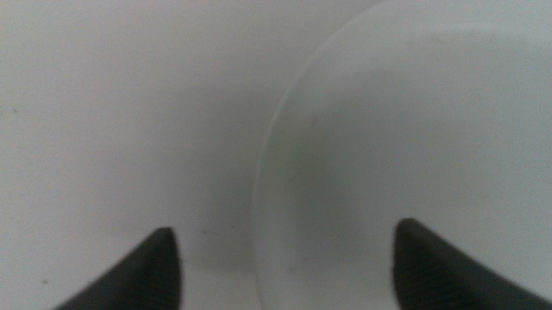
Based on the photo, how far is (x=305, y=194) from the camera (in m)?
0.154

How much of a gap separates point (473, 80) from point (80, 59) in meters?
0.173

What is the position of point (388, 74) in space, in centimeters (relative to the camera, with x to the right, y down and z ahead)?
(4.8, -3.7, 17.4)

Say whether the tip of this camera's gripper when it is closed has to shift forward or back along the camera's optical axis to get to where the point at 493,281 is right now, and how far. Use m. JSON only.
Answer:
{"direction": "back", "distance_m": 0.038}

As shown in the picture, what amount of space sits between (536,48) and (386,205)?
4.37 inches

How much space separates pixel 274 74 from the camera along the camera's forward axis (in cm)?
17.2

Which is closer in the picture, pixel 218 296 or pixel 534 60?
pixel 218 296

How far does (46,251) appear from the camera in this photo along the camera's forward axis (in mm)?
140

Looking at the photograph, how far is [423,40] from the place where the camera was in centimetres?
17.8

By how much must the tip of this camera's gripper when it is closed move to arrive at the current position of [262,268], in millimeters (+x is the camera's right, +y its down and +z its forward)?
(-10, 12, 24)

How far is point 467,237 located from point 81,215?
0.146 meters

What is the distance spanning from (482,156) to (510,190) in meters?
0.017

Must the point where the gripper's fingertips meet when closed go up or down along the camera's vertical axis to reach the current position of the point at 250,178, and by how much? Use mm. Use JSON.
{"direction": "up", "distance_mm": 20}

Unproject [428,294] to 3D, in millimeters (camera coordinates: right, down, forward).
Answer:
(36, 33, 95)

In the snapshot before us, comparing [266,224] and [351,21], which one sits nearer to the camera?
[266,224]

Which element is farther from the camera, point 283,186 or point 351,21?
point 351,21

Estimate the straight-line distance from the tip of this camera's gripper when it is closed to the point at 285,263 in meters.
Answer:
0.027

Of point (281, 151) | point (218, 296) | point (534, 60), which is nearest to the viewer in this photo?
point (218, 296)

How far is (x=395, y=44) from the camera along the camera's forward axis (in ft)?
0.582

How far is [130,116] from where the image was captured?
16.0 centimetres

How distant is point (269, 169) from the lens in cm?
15.6

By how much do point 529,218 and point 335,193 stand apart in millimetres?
77

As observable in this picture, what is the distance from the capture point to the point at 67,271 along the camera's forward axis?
0.452ft

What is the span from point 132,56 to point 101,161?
1.93 inches

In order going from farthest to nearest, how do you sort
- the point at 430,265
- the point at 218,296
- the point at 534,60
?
the point at 534,60, the point at 218,296, the point at 430,265

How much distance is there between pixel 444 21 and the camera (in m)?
0.179

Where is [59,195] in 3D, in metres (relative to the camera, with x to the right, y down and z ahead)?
(-0.082, 0.015, 0.147)
